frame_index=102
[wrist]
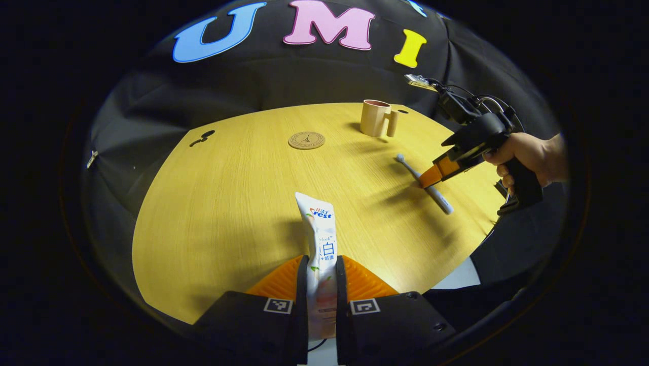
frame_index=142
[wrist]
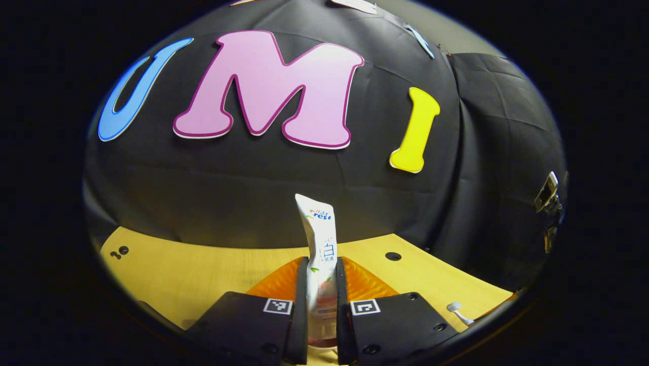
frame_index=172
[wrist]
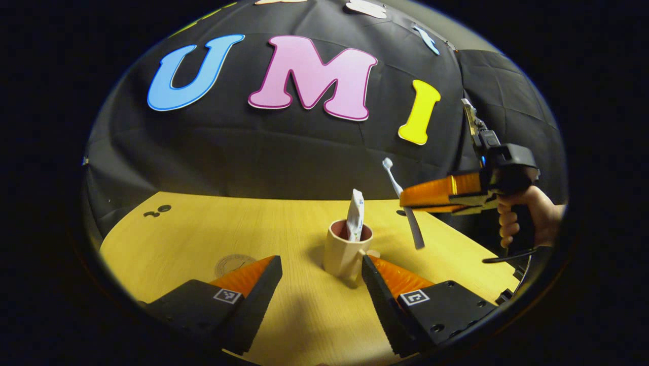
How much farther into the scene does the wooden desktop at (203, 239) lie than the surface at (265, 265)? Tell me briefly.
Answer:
Roughly 14.7 cm farther from the camera.
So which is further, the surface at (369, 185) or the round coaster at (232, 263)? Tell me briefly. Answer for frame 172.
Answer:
The surface at (369, 185) is farther.
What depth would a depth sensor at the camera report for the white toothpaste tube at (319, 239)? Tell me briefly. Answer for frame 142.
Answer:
Looks like 12.7 cm.
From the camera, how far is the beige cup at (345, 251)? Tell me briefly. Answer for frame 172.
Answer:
That's 22.0 cm.
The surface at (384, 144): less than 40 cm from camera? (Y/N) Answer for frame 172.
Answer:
N
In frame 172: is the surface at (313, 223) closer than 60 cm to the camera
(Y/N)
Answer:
Y
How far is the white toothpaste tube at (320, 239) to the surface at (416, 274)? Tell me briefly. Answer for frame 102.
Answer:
I get 16.3 cm.
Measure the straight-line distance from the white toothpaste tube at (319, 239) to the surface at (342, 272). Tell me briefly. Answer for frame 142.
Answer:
Just about 3.6 cm.
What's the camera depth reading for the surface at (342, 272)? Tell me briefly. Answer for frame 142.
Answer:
Its depth is about 10.7 cm.
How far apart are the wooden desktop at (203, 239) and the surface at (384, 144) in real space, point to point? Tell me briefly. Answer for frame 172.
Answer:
About 61.1 cm, straight-line.
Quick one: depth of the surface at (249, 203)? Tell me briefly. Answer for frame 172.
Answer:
Depth: 45.8 cm.
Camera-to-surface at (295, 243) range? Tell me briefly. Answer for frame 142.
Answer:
Approximately 39.4 cm.
